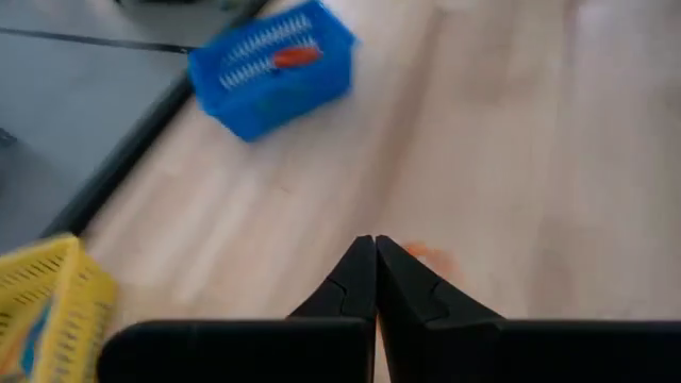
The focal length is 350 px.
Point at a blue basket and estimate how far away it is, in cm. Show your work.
Location: (253, 95)
Endpoints: (202, 105), (348, 31)
Apparent span = sqrt((348 - 202)^2 + (105 - 31)^2) = 164 px
True span: about 15.1 cm
Distance = focal length * true span / apparent span = 350 * 15.1 / 164 = 32.2 cm
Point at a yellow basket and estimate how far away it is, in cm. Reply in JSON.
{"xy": [57, 290], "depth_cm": 22.8}
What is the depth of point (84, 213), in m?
0.327
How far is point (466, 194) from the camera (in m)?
0.263
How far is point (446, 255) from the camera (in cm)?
24.1
